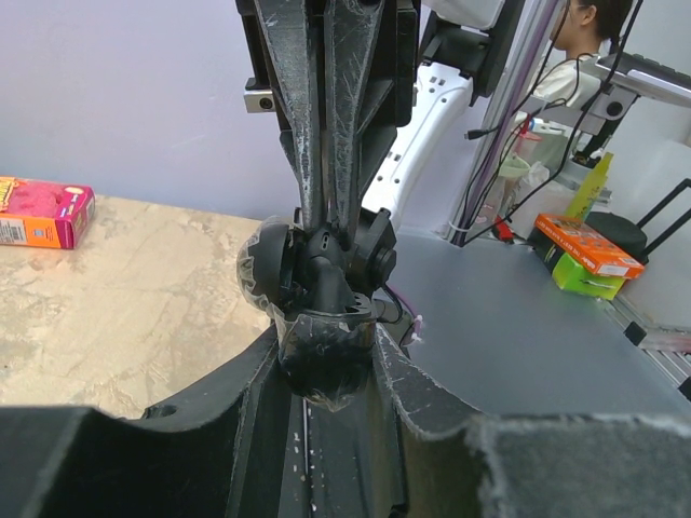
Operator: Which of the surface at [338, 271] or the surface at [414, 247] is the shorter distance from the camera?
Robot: surface at [338, 271]
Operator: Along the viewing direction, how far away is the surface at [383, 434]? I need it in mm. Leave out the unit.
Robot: 67
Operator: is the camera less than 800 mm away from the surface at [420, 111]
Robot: yes
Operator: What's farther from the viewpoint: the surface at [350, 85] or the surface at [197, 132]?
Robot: surface at [197, 132]
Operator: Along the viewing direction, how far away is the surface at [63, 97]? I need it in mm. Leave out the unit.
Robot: 603
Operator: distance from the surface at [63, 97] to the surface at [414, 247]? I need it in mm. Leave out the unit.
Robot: 584
